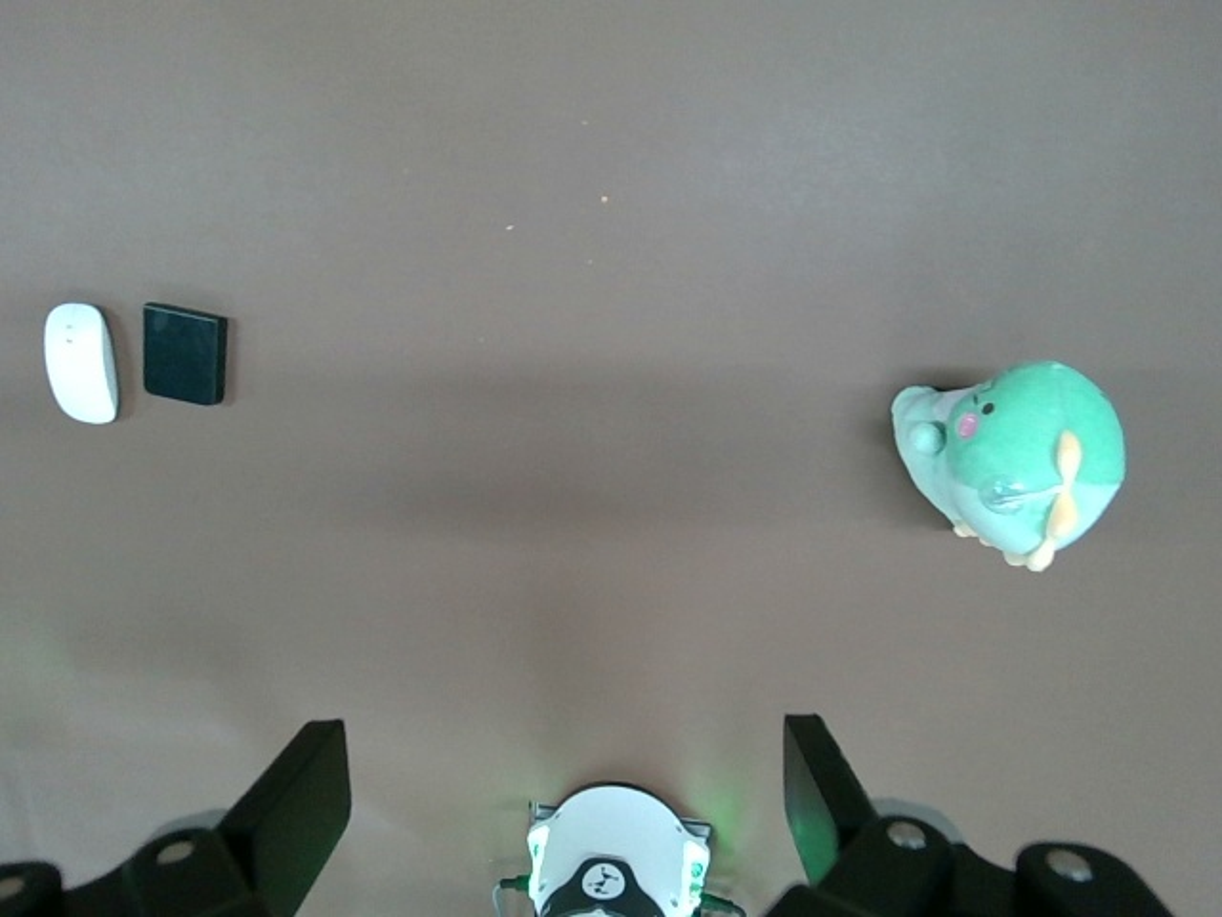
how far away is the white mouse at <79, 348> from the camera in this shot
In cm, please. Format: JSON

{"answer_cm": 68.0}

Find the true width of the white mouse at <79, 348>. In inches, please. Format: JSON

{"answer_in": 2.5}

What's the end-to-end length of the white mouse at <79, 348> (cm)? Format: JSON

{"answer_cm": 11.2}

